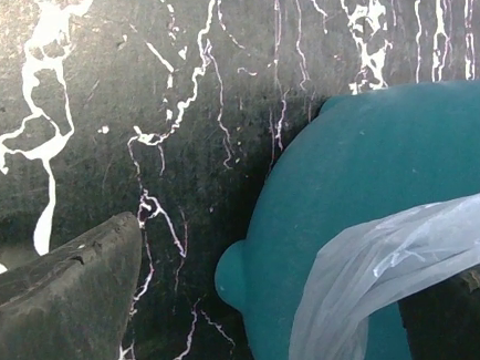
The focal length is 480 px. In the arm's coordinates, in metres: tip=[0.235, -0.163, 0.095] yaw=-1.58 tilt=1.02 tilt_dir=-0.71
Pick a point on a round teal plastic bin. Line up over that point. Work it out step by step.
Round teal plastic bin: at (402, 147)
Where the gripper would land: (123, 188)
Gap right in the image ≈ 0.075 m
Gap up in the image ≈ 0.019 m
Image right, in the arm's axes = (cos(yaw), sin(yaw)) = (cos(-1.58), sin(-1.58)) = (-0.009, -1.000)
Image up, in the arm's axes = (-sin(yaw), cos(yaw)) = (1.000, -0.009)
Move = gap right * image right + gap up * image up = 0.075 * (-0.009, -1.000) + 0.019 * (1.000, -0.009) = (0.018, -0.075) m
Goal = tip + move = (0.235, -0.163) + (0.018, -0.075) = (0.253, -0.238) m
Distance to move = sqrt(0.018^2 + (-0.075)^2) = 0.077 m
Lined up to begin with (within 0.02 m)? 0.077 >= 0.02, so no
